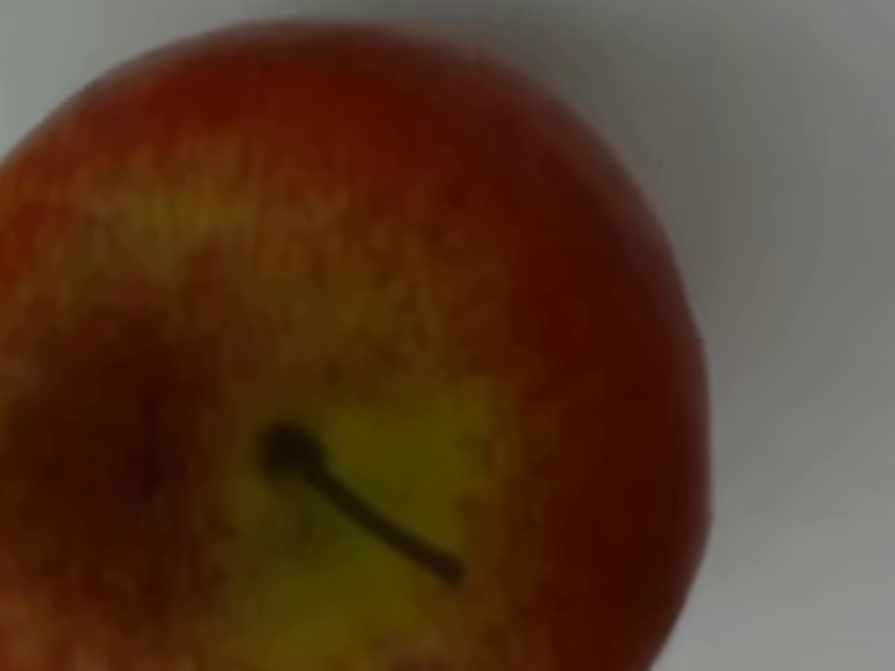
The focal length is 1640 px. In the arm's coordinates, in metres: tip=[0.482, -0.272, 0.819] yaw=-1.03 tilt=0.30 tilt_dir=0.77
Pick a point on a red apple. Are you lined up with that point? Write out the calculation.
Red apple: at (296, 406)
Where the gripper would land: (369, 466)
Error right in the image ≈ -0.006 m
Error up in the image ≈ 0.005 m
Image right, in the arm's axes = (cos(yaw), sin(yaw)) = (cos(-1.03), sin(-1.03)) = (0.515, -0.857)
Image up, in the arm's axes = (-sin(yaw), cos(yaw)) = (0.857, 0.515)
Move = error right × image right + error up × image up = -0.006 × (0.515, -0.857) + 0.005 × (0.857, 0.515) = (0.001, 0.008) m
Target = tip + move = (0.482, -0.272) + (0.001, 0.008) = (0.483, -0.264) m
Distance to move = √(0.001² + 0.008²) = 0.008 m
Lined up (within 0.02 m)? 0.008 < 0.02, so yes
